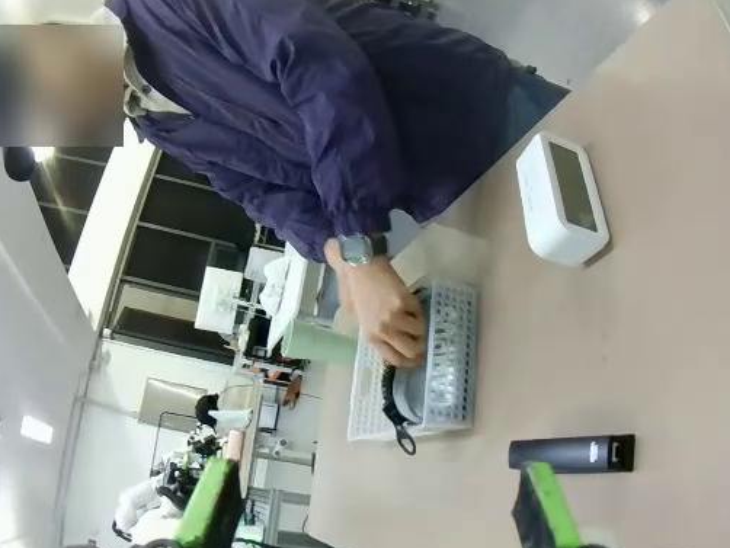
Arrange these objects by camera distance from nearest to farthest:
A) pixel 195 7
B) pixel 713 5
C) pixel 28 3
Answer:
pixel 713 5
pixel 195 7
pixel 28 3

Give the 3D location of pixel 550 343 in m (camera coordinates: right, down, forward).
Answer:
(0.220, 0.080, 0.599)

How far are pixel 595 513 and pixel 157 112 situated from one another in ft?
2.853

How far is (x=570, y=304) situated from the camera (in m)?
0.569

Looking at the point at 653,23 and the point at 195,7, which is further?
the point at 195,7

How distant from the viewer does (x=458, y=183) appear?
0.897 m

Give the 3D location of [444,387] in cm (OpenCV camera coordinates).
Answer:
(10.8, 15.1, 69.6)

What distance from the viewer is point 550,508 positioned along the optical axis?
0.108m

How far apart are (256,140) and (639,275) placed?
62.4 centimetres

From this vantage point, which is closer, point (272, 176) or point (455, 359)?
point (455, 359)

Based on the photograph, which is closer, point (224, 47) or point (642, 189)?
point (642, 189)

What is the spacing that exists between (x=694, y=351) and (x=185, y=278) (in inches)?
209.87

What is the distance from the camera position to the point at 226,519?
4.62 inches

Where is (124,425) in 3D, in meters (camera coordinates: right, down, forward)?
(-2.569, 1.590, 5.105)

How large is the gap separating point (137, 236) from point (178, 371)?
4.927ft

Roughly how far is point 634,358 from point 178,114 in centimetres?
77.4

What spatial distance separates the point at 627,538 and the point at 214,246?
5275mm

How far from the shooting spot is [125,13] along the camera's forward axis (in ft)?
2.330

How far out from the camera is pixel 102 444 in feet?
16.464

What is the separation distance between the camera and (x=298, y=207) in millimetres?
934

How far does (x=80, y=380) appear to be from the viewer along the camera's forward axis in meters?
5.259

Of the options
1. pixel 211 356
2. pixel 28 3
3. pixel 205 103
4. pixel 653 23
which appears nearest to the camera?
pixel 653 23

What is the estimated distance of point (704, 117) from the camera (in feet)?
1.265
